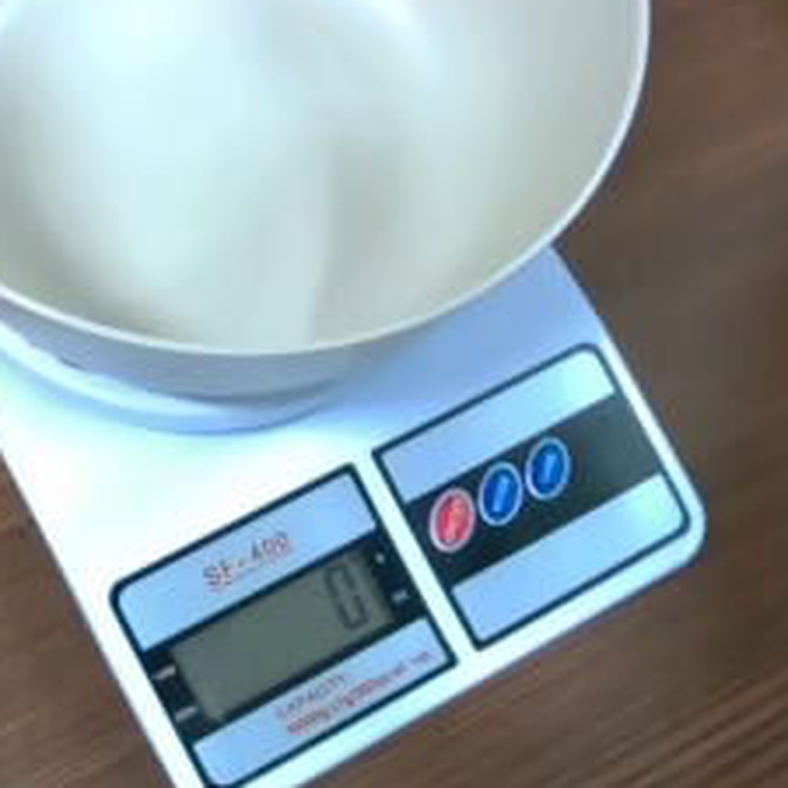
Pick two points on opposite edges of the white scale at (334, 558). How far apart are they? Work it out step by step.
Physical span ≈ 15.0 cm
Opposite edges: (49, 544), (566, 270)
Span in pixels = √((566 − 49)² + (544 − 270)²) = 585 px
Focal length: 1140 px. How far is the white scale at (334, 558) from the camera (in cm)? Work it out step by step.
Distance = focal length × physical span / span in pixels = 1140 × 15.0 / 585 = 29.2 cm
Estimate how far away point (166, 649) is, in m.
0.27
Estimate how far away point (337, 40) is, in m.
0.29
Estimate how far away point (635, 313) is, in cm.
32.2
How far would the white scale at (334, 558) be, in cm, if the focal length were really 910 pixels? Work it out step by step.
Distance = focal length × physical span / span in pixels = 910 × 15.0 / 585 = 23.3 cm
